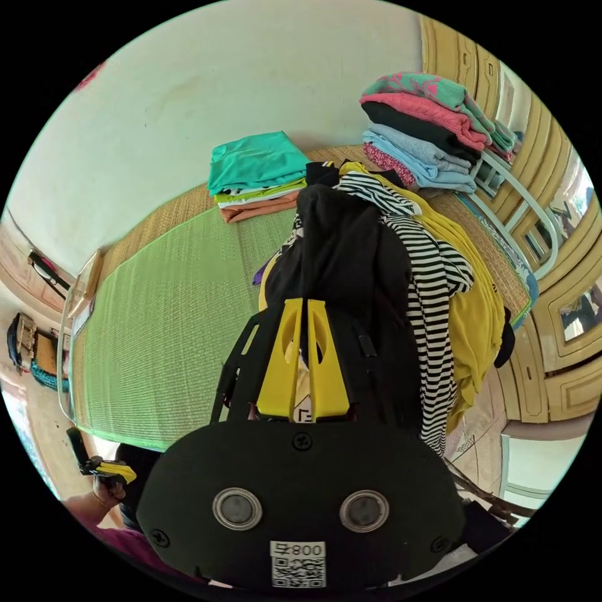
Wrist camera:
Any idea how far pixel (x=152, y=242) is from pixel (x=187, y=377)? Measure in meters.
approx 0.587 m
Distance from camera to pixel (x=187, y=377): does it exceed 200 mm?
yes
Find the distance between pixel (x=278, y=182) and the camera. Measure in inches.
Approximately 16.1 in.
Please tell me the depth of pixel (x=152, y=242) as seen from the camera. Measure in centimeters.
Depth: 53.0 cm.
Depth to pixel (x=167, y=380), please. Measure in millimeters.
Estimated at 325 mm.
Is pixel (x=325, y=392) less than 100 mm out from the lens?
yes
